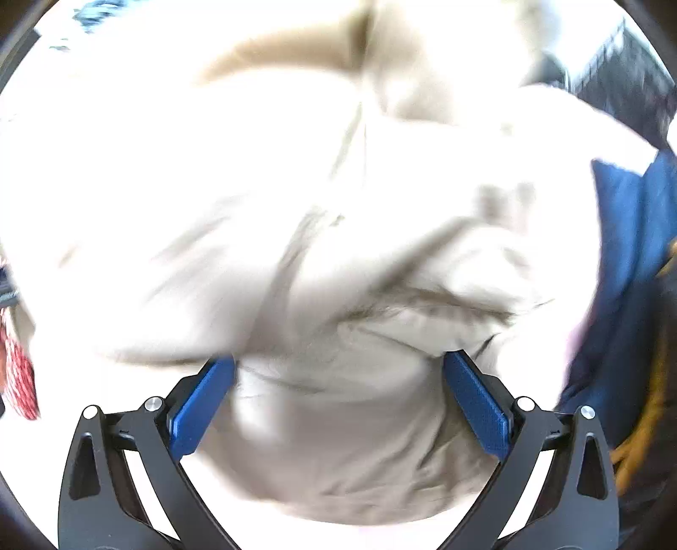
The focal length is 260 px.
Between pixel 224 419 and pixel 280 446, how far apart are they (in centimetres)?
2.7

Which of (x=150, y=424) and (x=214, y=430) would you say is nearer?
(x=150, y=424)

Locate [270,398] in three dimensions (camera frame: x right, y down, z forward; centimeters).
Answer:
(-2.8, 5.3, 10.0)

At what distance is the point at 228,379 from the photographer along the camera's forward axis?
0.093 m

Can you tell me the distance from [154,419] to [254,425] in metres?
0.052

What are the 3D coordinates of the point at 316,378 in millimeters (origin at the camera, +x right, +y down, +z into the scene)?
(-8, 41, 97)

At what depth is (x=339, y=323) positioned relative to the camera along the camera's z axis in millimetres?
95

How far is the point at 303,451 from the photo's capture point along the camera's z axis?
3.68 inches

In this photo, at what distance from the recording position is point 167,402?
6.3cm

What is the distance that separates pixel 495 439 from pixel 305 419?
75 mm

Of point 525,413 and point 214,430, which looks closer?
point 525,413

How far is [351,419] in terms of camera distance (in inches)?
3.90

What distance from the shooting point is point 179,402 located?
64 millimetres

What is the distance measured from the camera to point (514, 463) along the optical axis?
0.129ft

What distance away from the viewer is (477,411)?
0.072 metres

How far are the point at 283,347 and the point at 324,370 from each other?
0.018 m
